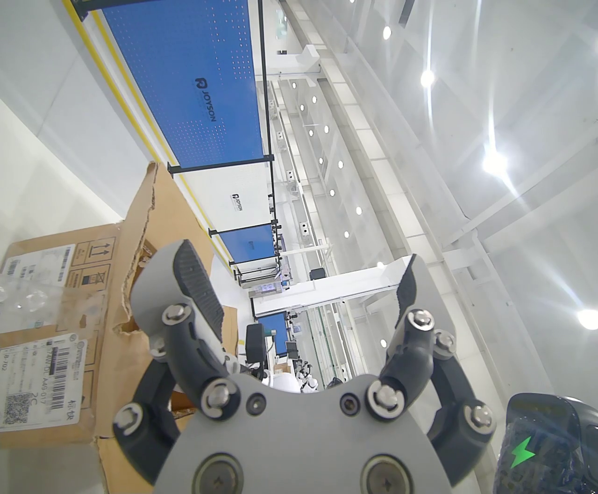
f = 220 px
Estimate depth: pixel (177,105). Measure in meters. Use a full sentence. The distance between the lens and pixel (177,105) is 1.86 meters.
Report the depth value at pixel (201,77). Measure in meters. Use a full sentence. The camera is separated from pixel (201,77) by 1.71 meters.
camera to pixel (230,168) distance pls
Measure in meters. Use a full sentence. The camera's distance to pixel (230,168) comes out to 2.59 meters.
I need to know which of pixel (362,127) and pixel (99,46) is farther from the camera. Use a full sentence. For pixel (362,127) versus pixel (99,46), the deeper object is pixel (362,127).
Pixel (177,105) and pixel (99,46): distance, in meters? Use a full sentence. From pixel (177,105) to pixel (99,46) it is 0.61 meters.
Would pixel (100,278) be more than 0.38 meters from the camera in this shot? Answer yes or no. no
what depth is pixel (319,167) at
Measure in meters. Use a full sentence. In camera coordinates, pixel (319,167) has a depth of 8.22 meters.
